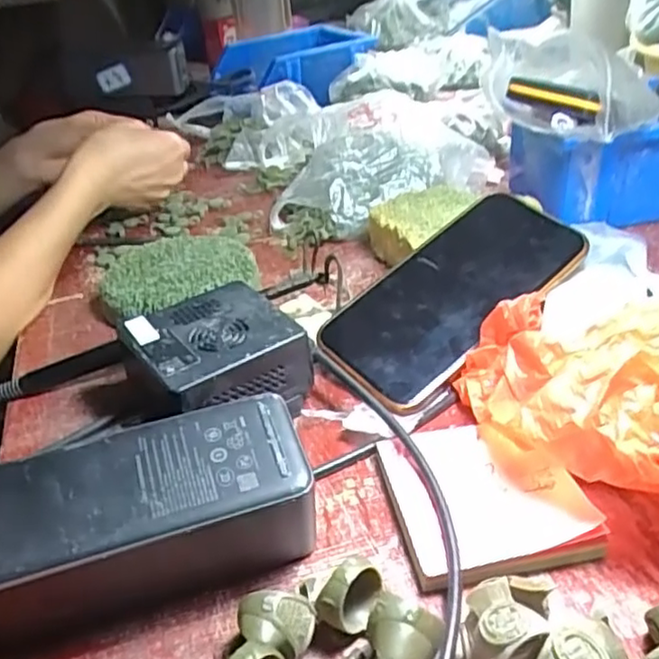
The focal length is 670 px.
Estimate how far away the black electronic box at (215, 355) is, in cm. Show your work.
Edge pixels: (121, 349), (311, 350)
Physical size across the line of sight ≈ 10.0 cm
Apparent size = √((311 − 121)² + (350 − 349)²) = 190 px
Depth = focal length × physical size ÷ apparent size = 670 × 10.0 ÷ 190 = 35.3 cm
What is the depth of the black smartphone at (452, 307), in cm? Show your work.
Edge pixels: (355, 377), (544, 213)
Physical size across the line of sight ≈ 14.7 cm
Apparent size = √((544 − 355)² + (377 − 213)²) = 250 px
Depth = focal length × physical size ÷ apparent size = 670 × 14.7 ÷ 250 = 39.4 cm
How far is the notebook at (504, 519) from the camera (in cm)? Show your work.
Edge pixels: (408, 555), (603, 515)
Physical size across the line of sight ≈ 8.7 cm
Apparent size = √((603 − 408)² + (555 − 515)²) = 199 px
Depth = focal length × physical size ÷ apparent size = 670 × 8.7 ÷ 199 = 29.3 cm
